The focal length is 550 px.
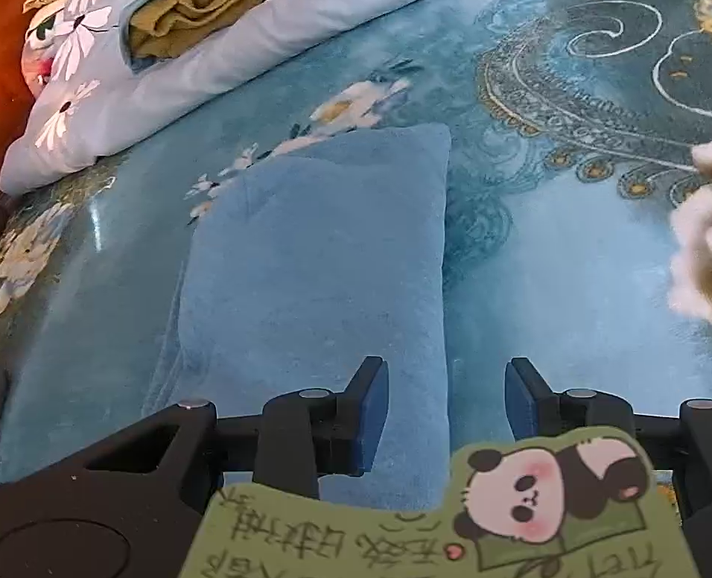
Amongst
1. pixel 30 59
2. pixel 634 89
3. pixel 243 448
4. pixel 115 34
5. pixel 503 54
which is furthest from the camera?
pixel 30 59

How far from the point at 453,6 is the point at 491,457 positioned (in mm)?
509

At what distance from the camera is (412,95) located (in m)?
0.408

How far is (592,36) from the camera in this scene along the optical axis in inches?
13.34

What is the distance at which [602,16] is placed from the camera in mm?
347

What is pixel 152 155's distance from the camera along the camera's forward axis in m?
0.633

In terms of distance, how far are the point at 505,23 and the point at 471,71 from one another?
68 mm

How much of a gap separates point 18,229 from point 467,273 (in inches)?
31.24

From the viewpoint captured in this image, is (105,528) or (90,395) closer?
(105,528)

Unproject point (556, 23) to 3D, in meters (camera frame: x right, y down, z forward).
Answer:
(0.149, -0.203, 0.370)

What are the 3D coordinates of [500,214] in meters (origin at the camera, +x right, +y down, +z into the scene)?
(0.076, -0.039, 0.284)

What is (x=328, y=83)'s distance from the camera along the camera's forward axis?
501 mm

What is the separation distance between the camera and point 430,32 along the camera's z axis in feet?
1.519

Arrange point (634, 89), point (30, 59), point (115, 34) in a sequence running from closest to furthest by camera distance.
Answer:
1. point (634, 89)
2. point (115, 34)
3. point (30, 59)

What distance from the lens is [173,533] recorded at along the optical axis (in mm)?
59

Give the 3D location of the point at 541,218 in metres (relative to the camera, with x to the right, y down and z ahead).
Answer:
(0.093, -0.035, 0.267)

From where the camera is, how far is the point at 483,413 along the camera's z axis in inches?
8.47

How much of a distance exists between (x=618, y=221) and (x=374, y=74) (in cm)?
29.5

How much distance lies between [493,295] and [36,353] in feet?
1.517

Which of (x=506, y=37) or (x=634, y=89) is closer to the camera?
(x=634, y=89)

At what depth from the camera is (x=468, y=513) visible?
0.057 m

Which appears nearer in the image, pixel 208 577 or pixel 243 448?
pixel 208 577

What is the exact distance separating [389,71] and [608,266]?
29.7cm
